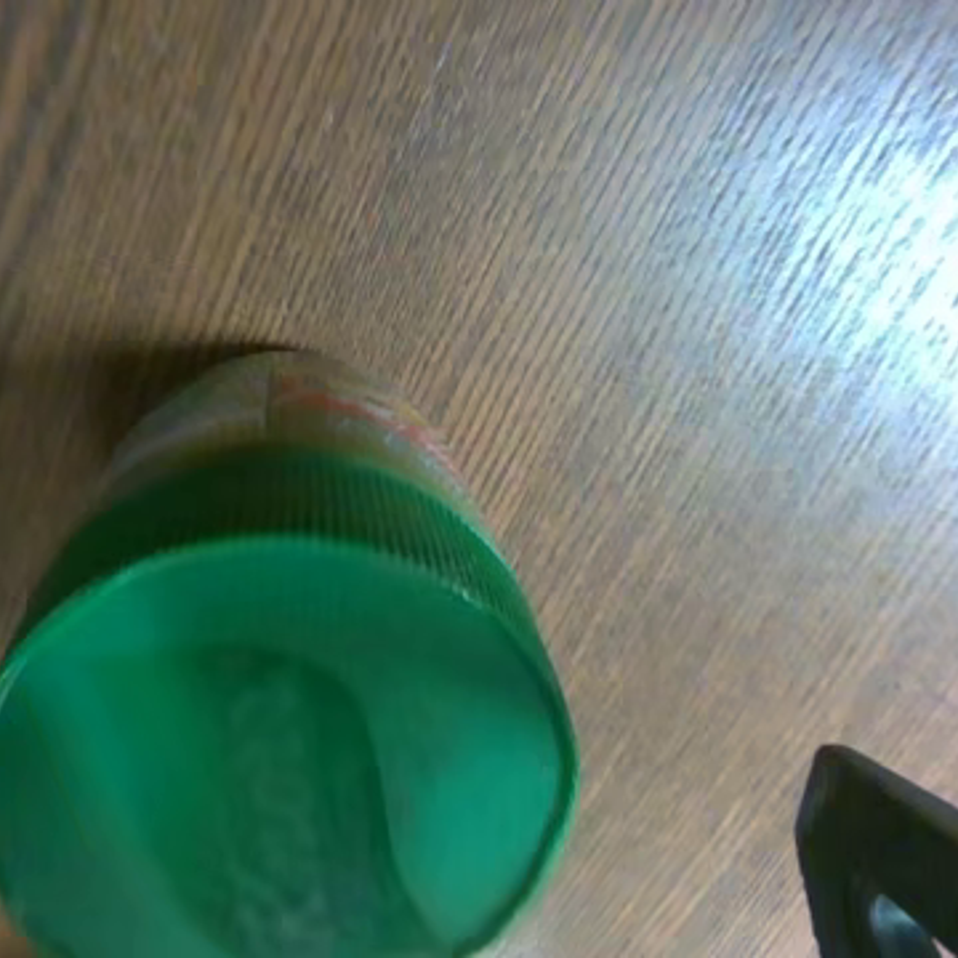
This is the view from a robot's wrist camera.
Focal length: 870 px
What translation, sideways and vertical only, points the jaws at the green labelled jar at x=270, y=775? Measure in cm.
Left by 0.9 centimeters and up by 0.5 centimeters

